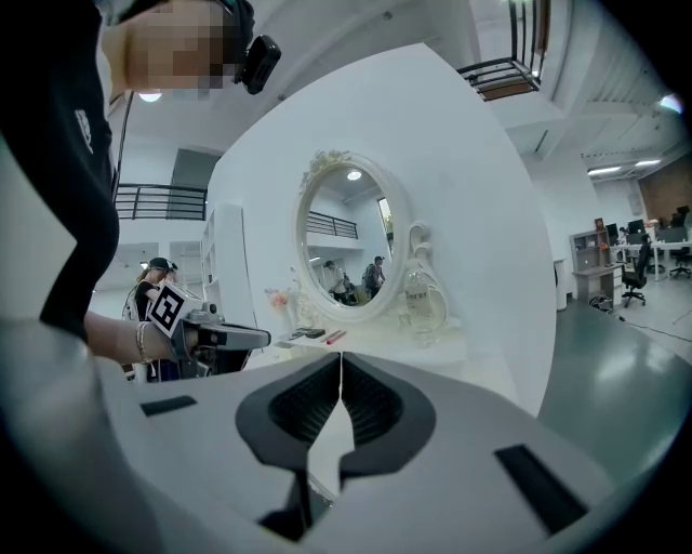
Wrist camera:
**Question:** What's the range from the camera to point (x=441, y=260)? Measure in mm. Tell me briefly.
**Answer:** The z-distance from the camera to point (x=441, y=260) is 436 millimeters.

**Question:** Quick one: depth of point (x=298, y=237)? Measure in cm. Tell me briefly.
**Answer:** Looking through the camera, point (x=298, y=237) is about 75.5 centimeters away.

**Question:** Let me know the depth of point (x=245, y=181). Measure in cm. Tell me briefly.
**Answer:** The distance between the lens and point (x=245, y=181) is 126.0 centimeters.

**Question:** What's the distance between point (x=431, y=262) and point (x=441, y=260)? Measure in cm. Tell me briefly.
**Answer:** The vector from point (x=431, y=262) to point (x=441, y=260) has a length of 2.9 centimeters.

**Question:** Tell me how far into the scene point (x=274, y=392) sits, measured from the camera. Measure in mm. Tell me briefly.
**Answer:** Relative to the camera, point (x=274, y=392) sits at a depth of 54 millimeters.

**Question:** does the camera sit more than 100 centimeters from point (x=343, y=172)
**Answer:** No

